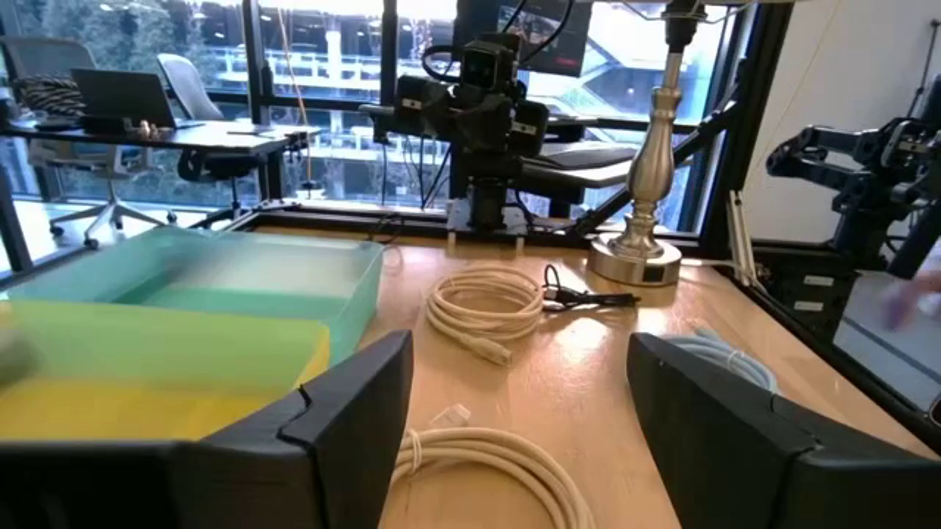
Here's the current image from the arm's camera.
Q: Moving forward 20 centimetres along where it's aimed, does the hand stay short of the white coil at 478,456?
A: no
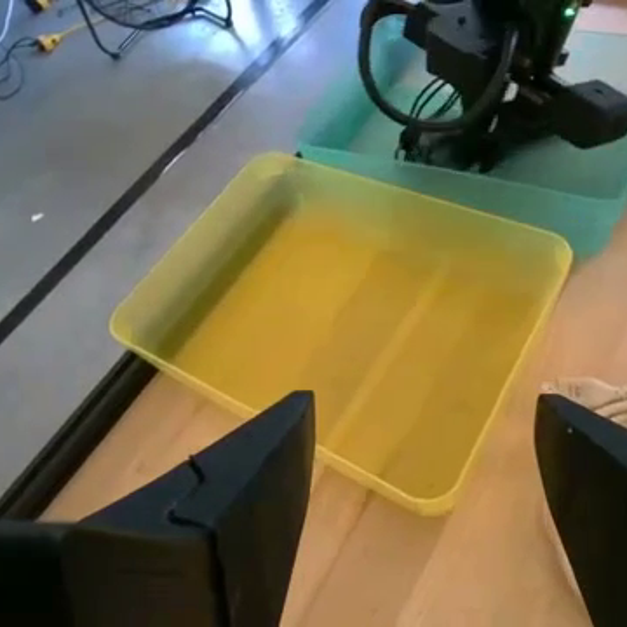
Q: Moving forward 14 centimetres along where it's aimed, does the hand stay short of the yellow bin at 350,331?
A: yes
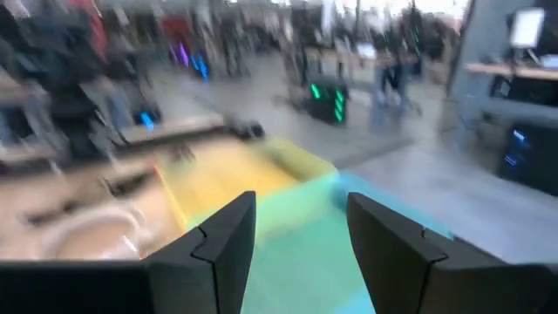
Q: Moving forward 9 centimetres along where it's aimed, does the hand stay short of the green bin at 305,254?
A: yes
